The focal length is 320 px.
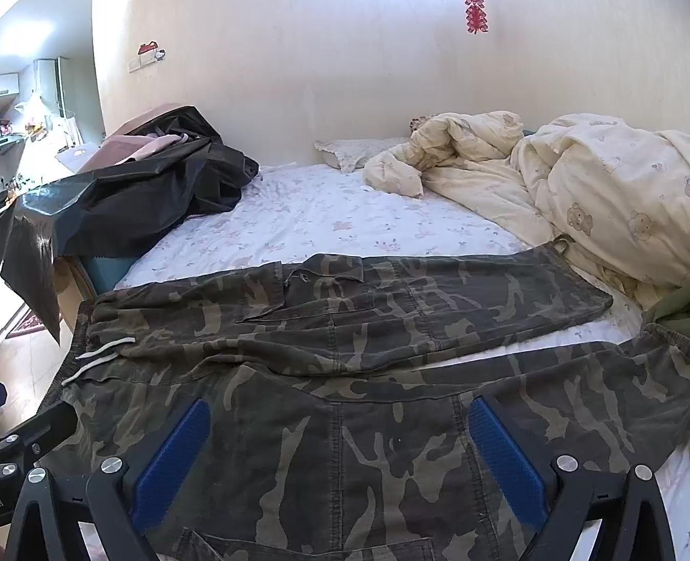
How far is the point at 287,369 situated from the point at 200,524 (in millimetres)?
213

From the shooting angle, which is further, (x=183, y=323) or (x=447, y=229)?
(x=447, y=229)

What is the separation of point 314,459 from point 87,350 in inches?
16.26

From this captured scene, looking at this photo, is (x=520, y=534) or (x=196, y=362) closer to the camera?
(x=520, y=534)

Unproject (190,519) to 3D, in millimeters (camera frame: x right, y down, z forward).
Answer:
(-150, 225, 211)

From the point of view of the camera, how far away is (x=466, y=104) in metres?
1.47

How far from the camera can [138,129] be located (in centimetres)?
101.9

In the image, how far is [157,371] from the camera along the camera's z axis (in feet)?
1.20

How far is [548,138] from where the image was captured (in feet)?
2.01

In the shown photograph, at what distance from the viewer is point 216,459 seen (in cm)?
27.0

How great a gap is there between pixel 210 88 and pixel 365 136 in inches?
33.65

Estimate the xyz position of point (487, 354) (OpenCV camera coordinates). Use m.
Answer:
(0.189, 0.095, 0.379)

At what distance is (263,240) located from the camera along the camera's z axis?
2.349ft

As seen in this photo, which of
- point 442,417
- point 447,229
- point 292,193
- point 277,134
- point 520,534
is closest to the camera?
point 520,534

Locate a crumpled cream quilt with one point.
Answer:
(608, 194)

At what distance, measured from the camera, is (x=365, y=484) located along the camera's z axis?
9.90 inches

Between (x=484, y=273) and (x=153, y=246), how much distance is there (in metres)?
0.78

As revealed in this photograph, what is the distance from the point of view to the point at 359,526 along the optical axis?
21.4 centimetres
